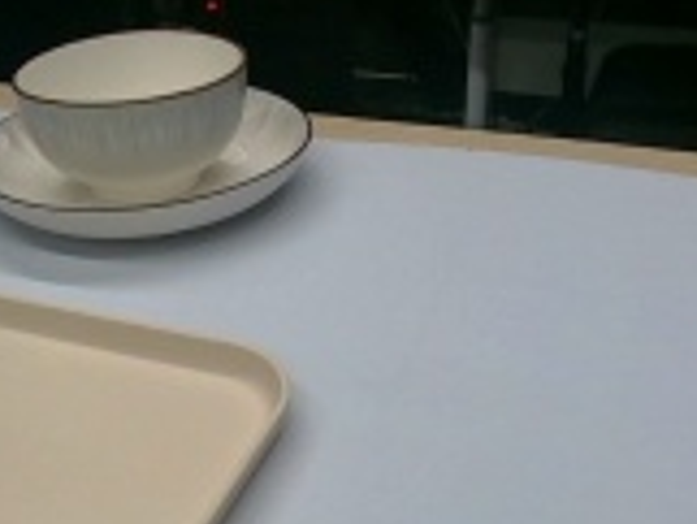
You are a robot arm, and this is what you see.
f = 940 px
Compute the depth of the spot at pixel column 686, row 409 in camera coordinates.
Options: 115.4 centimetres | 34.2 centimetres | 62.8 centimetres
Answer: 34.2 centimetres
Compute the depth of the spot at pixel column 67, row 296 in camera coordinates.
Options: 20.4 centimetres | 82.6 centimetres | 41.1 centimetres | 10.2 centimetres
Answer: 41.1 centimetres
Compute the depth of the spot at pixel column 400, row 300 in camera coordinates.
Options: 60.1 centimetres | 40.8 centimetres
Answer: 40.8 centimetres
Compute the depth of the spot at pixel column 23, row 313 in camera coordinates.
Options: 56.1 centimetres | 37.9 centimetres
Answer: 37.9 centimetres
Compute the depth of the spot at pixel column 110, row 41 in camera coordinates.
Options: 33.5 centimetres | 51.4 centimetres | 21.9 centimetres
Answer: 51.4 centimetres
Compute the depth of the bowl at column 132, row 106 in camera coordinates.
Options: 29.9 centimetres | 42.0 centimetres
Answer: 42.0 centimetres
